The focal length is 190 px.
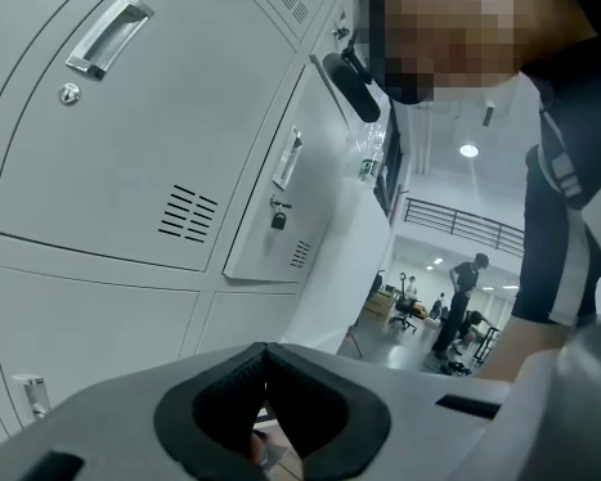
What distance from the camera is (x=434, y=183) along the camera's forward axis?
4.804 m

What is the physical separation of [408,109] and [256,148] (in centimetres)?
497.4

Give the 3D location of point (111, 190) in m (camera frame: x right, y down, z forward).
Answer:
(-0.181, -0.052, 0.132)

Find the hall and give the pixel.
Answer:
(463,295)

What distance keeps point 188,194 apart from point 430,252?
5463 millimetres

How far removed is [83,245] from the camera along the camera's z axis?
0.118 meters

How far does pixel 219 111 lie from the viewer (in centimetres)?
20.5

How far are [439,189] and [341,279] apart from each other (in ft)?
18.523

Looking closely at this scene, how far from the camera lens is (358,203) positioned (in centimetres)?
55.8

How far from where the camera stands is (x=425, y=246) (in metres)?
4.588

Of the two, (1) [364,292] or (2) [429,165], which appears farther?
(2) [429,165]

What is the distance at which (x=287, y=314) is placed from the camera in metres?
0.500

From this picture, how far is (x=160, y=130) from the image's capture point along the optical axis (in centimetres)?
15.7

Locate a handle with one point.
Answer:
(108, 35)

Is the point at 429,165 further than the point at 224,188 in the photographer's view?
Yes

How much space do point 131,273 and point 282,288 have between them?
0.320 metres

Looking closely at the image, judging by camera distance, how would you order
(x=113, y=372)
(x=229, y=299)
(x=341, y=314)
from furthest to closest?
(x=341, y=314) → (x=229, y=299) → (x=113, y=372)

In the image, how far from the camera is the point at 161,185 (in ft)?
0.575

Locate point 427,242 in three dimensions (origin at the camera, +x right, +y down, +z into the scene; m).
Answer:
(3.190, 0.026, 4.593)
